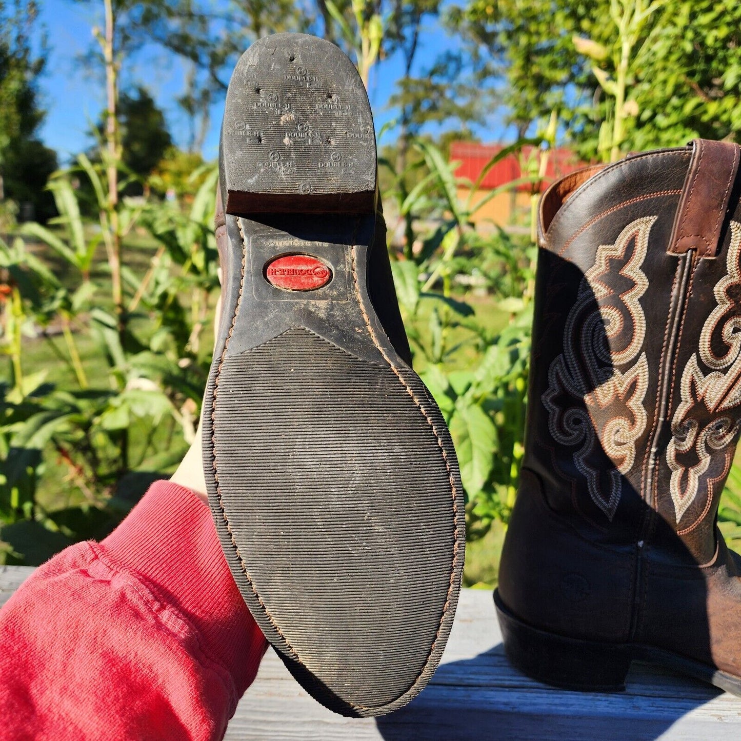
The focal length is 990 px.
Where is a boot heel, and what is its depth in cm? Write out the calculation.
Pixel: (298, 131)
Opposite edges: (284, 33), (306, 213)
Span in the image = √((306 − 284)² + (213 − 33)²) = 181 px
True span ≈ 8.1 cm
Depth = focal length × true span / span in the image = 990 × 8.1 / 181 = 44.3 cm
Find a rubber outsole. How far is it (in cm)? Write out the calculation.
Pixel: (321, 402)
Opposite edges: (275, 39), (368, 714)
Span in the image = √((368 − 275)² + (714 − 39)²) = 681 px
True span ≈ 28.5 cm
Depth = focal length × true span / span in the image = 990 × 28.5 / 681 = 41.4 cm
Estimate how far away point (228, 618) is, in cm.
42.1
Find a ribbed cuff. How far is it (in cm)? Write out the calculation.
Pixel: (189, 574)
Opposite edges: (142, 497), (253, 678)
Span in the image = √((253 − 142)² + (678 − 497)²) = 212 px
True span ≈ 9.1 cm
Depth = focal length × true span / span in the image = 990 × 9.1 / 212 = 42.5 cm
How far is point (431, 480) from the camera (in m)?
0.416
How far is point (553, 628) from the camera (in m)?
0.515
